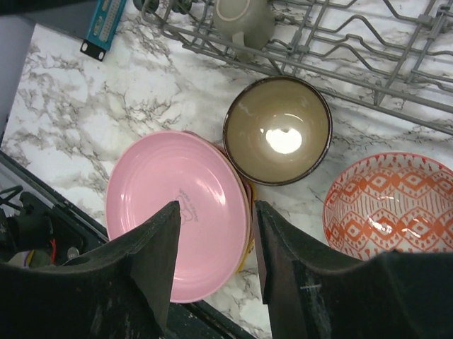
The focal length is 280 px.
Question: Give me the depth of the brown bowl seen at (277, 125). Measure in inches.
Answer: Somewhere near 13 in.

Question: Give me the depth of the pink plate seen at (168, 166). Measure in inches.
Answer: Somewhere near 13 in.

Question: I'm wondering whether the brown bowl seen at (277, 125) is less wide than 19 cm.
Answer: yes

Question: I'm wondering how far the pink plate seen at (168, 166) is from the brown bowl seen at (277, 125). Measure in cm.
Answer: ~14 cm

